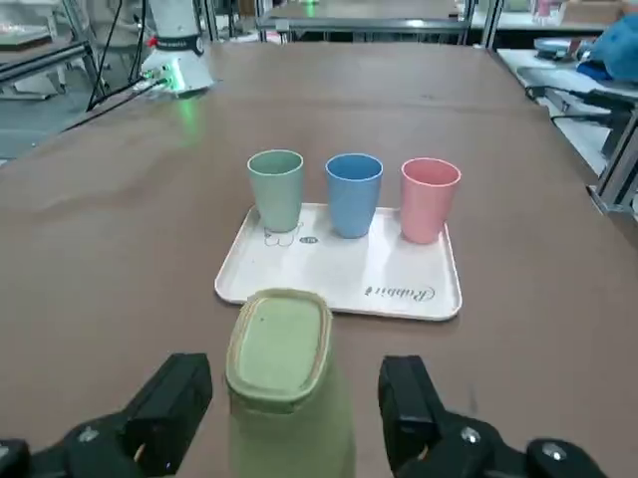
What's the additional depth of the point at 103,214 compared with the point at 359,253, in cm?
8.6 centimetres
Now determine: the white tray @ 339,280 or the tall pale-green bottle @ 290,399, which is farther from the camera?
The white tray
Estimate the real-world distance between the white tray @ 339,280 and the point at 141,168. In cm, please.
49.9 centimetres
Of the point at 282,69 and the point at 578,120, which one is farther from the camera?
The point at 282,69
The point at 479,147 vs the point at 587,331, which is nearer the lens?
The point at 587,331
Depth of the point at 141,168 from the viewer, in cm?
75.8 centimetres
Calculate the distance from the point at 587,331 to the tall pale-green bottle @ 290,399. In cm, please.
43.5 centimetres
